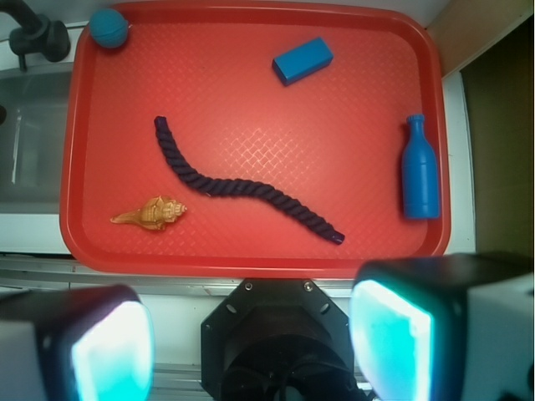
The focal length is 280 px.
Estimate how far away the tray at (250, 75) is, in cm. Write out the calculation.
Actual size ≈ 40.6 cm
Opposite edges: (65, 137), (446, 140)
Apparent size = sqrt((446 - 65)^2 + (140 - 137)^2) = 381 px
Distance = focal length * actual size / apparent size = 280 * 40.6 / 381 = 29.8 cm
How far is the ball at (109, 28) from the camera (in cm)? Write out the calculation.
Actual size ≈ 4.1 cm
Opposite edges: (89, 28), (128, 28)
Apparent size = 128 - 89 = 39 px
Distance = focal length * actual size / apparent size = 280 * 4.1 / 39 = 29.4 cm
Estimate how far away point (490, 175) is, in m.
0.273
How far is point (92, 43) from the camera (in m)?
0.296
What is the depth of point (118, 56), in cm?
30.1
